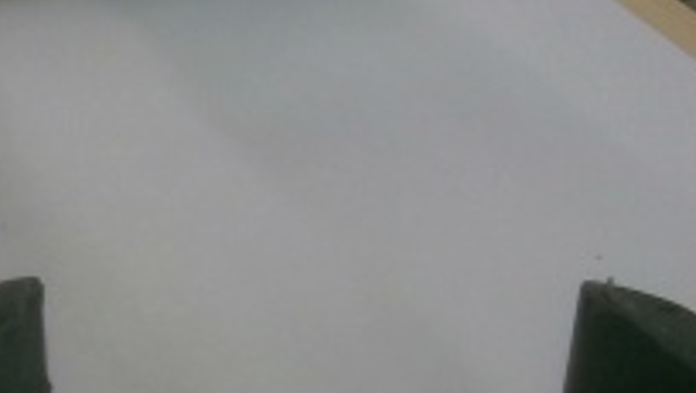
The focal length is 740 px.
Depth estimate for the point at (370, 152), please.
29.8 centimeters.

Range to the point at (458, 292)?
25.9 centimeters.

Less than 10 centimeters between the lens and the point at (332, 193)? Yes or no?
No.

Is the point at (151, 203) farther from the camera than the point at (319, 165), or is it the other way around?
The point at (319, 165).

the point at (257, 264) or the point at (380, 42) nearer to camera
The point at (257, 264).

